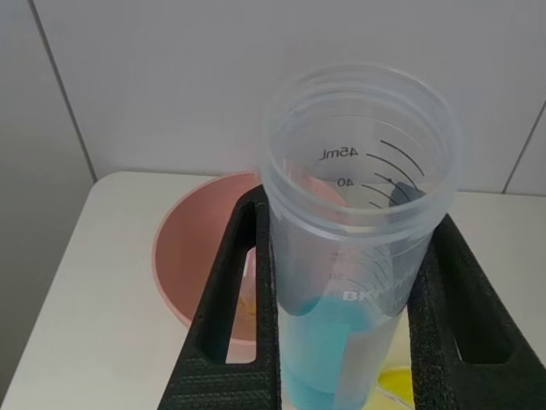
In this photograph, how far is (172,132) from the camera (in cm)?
47.4

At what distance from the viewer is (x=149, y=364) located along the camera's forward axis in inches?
15.60

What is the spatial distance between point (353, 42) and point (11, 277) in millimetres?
542

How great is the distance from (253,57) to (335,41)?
0.210 ft

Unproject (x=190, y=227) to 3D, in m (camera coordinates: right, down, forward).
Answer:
(-0.062, 0.017, 0.402)

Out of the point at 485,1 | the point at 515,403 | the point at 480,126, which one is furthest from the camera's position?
the point at 480,126

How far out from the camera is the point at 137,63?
0.419 m

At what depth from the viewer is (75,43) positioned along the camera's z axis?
0.408 metres

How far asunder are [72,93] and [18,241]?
25.5 cm

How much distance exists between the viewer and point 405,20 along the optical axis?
0.373m

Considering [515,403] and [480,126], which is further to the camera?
[480,126]

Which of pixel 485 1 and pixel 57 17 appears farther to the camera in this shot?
pixel 57 17

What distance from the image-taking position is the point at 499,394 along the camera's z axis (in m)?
0.071

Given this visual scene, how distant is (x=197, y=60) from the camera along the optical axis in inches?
16.29

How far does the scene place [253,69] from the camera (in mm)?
415

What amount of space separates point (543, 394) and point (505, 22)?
360 millimetres

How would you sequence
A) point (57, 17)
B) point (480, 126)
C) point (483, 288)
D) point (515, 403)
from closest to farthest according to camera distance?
point (515, 403)
point (483, 288)
point (57, 17)
point (480, 126)

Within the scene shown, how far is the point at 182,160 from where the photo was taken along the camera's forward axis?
502 mm

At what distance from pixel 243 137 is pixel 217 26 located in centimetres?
11.0

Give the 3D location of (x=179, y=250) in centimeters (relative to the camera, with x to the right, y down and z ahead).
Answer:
(-6.9, 3.4, 39.1)

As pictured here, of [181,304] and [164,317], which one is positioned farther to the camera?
[164,317]

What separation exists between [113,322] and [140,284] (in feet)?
0.127

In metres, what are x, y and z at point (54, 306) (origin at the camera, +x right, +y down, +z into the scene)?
(-0.178, 0.082, 0.429)
